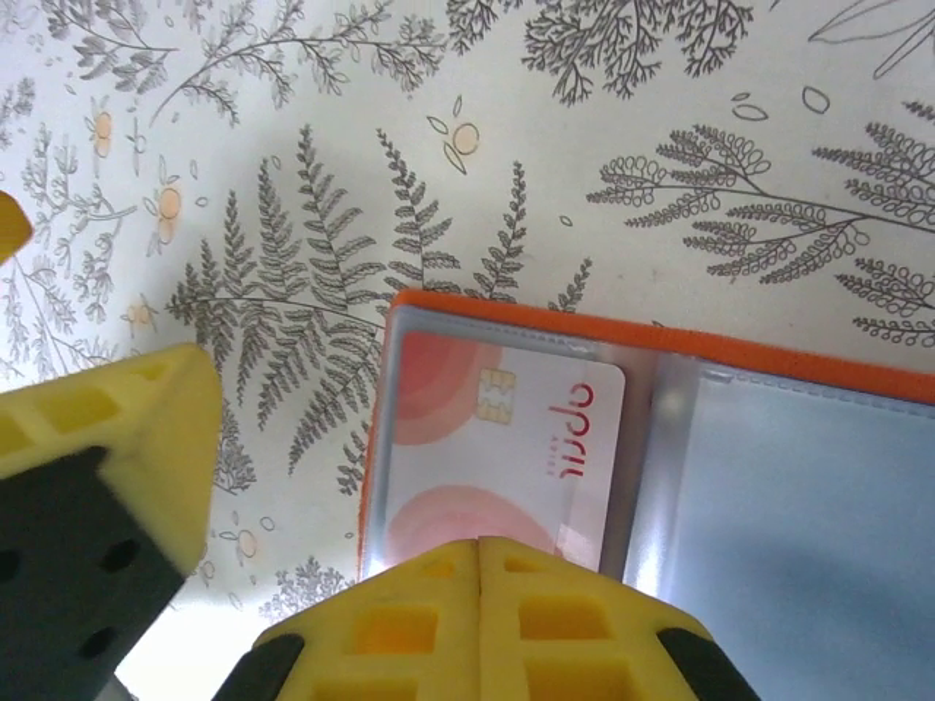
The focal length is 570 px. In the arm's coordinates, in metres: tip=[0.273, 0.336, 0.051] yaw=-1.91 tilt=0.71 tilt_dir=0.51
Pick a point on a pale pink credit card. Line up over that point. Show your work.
Pale pink credit card: at (504, 431)
Where the gripper would land: (564, 516)
Offset right in the picture ~ -0.014 m
Offset up in the picture ~ 0.017 m
Picture right, in the arm's axes = (cos(yaw), sin(yaw)) = (cos(-1.91), sin(-1.91)) = (-0.333, -0.943)
Picture up, in the arm's axes = (-sin(yaw), cos(yaw)) = (0.943, -0.333)
Move = offset right * picture right + offset up * picture up = -0.014 * (-0.333, -0.943) + 0.017 * (0.943, -0.333) = (0.021, 0.008) m
Target = tip + move = (0.273, 0.336) + (0.021, 0.008) = (0.294, 0.344) m
Distance to move = sqrt(0.021**2 + 0.008**2) = 0.022 m
Lined up to begin with (within 0.02 m)? 0.022 >= 0.02, so no
